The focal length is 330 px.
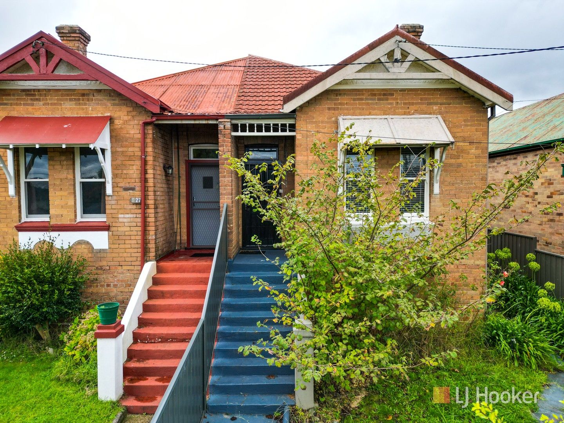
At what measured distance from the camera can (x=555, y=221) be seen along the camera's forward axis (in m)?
8.23

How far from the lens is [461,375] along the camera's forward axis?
16.8 ft

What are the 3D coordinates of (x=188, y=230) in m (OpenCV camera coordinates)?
(-2.37, 0.49, 8.25)

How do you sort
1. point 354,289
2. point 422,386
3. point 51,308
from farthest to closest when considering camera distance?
1. point 51,308
2. point 422,386
3. point 354,289

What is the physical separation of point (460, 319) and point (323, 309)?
373 centimetres

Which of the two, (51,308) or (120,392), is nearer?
(120,392)

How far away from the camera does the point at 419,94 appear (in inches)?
263

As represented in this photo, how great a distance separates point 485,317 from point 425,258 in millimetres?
3120

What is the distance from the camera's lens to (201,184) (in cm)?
830

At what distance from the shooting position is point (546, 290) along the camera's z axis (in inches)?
282

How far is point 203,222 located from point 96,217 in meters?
2.40

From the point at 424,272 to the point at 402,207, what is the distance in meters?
1.13

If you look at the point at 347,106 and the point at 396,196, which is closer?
the point at 396,196

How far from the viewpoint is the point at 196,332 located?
420cm

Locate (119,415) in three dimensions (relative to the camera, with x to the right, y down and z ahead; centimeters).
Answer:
(-231, 289, 462)

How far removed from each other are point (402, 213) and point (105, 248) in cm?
584

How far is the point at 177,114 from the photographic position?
6703 millimetres

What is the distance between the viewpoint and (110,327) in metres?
4.92

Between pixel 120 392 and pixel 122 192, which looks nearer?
pixel 120 392

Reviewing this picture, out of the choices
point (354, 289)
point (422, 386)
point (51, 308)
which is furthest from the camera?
point (51, 308)

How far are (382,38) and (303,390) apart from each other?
6.32 m

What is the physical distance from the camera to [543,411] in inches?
176

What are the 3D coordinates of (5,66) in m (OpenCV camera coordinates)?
(-5.53, -2.90, 6.52)
